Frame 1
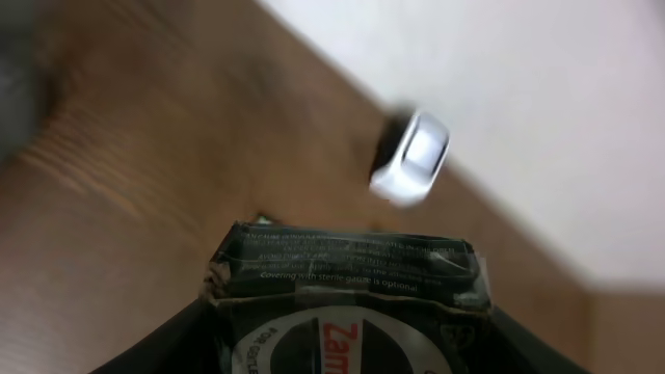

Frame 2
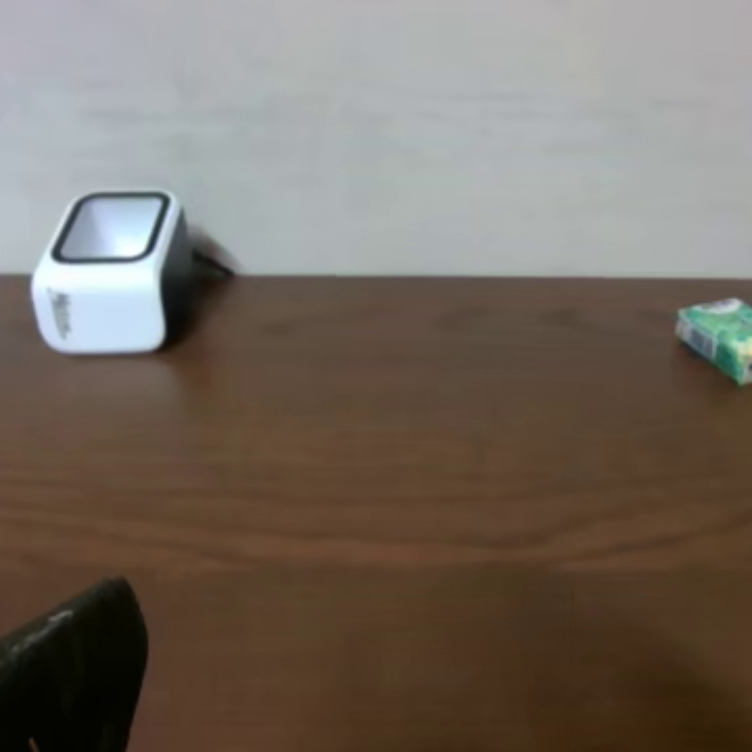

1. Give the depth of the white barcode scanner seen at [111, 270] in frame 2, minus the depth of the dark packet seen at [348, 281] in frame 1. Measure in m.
0.397 m
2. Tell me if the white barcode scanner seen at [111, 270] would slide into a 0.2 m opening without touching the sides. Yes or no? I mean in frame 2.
yes
